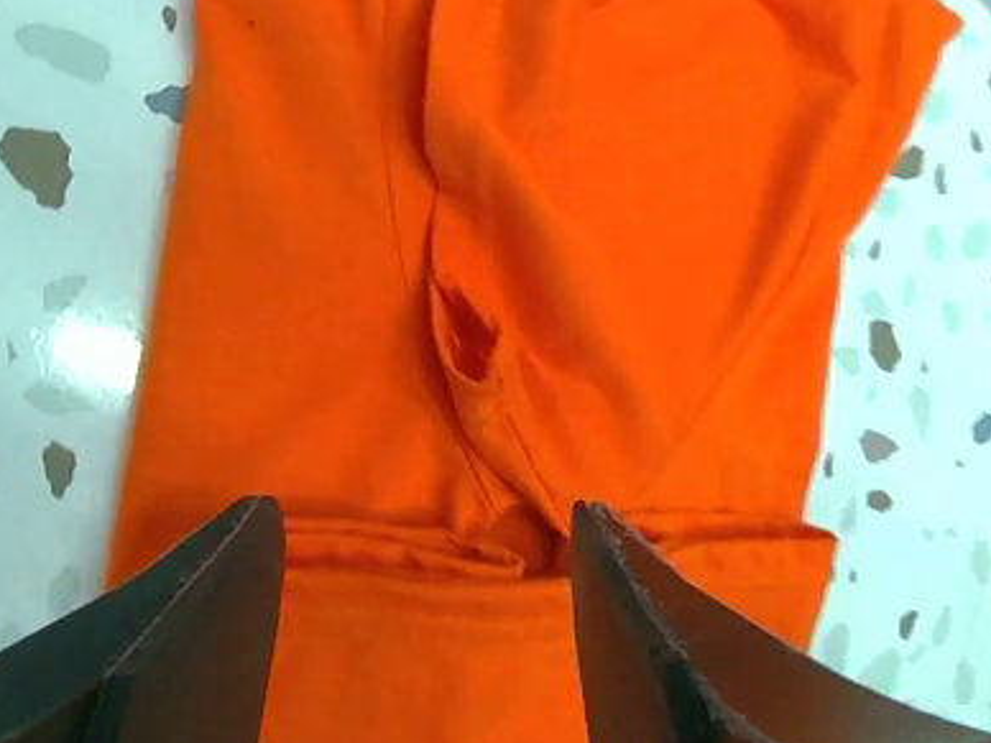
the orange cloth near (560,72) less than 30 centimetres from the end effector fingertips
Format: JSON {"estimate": true}
